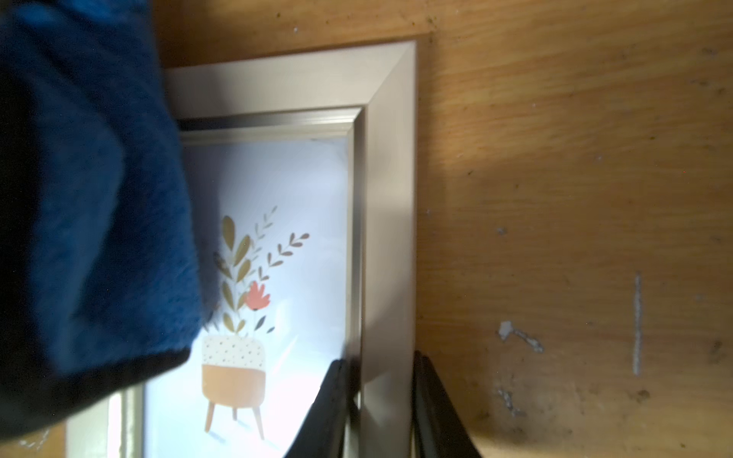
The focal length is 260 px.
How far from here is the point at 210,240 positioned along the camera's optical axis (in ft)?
0.343

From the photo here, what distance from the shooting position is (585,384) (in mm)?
88

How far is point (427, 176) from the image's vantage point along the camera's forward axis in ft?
0.327

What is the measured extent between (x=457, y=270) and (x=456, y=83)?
66 millimetres

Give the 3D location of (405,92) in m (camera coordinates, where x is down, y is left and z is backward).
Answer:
(-0.043, -0.014, -0.087)

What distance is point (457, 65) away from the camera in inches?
3.86

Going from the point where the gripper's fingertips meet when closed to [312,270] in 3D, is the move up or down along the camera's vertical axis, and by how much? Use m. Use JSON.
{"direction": "up", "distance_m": 0.036}

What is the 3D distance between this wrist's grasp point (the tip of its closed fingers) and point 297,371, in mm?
26

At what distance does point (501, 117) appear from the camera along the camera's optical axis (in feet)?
0.311

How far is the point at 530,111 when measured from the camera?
0.093 metres

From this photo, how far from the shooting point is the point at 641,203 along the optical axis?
8.6 cm

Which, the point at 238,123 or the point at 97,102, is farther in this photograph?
the point at 238,123

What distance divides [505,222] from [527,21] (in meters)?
0.069

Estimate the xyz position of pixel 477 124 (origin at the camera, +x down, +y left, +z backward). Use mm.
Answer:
(-36, -42, -96)

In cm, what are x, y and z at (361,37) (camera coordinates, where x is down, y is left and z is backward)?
(-7.3, 0.1, -10.5)

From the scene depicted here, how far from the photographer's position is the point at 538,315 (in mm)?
91

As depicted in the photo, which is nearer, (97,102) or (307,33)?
(97,102)

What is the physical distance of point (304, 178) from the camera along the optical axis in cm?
9.8

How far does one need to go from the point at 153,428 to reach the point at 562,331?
168mm

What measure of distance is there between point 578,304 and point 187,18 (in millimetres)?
199

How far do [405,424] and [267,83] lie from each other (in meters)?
0.120

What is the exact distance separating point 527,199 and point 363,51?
77 mm

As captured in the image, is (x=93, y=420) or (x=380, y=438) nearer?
(x=380, y=438)

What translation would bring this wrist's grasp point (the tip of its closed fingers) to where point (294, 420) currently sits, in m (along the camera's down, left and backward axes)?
(0.017, 0.027, -0.001)

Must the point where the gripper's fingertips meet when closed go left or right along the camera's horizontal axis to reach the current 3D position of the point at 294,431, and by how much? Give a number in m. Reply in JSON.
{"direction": "left", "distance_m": 0.027}
